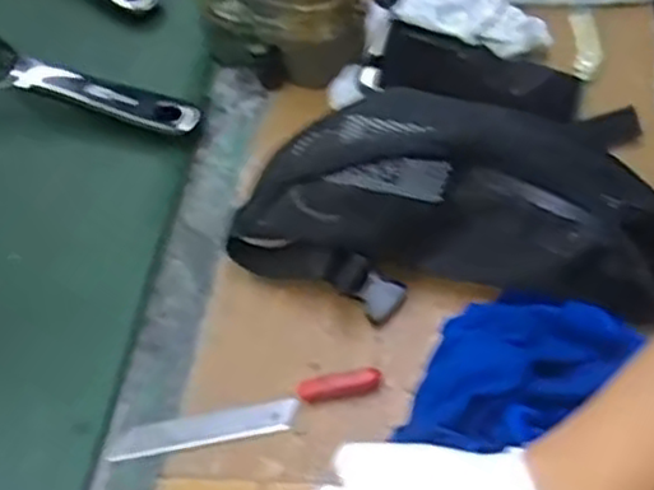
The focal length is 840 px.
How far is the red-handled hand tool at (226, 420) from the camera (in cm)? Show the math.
Opposite edges: (104, 458), (381, 381)
Actual span across the view ≈ 16.9 cm
Apparent span = √((381 - 104)² + (458 - 381)²) = 288 px
Distance = focal length · actual span / apparent span = 840 · 16.9 / 288 = 49.3 cm
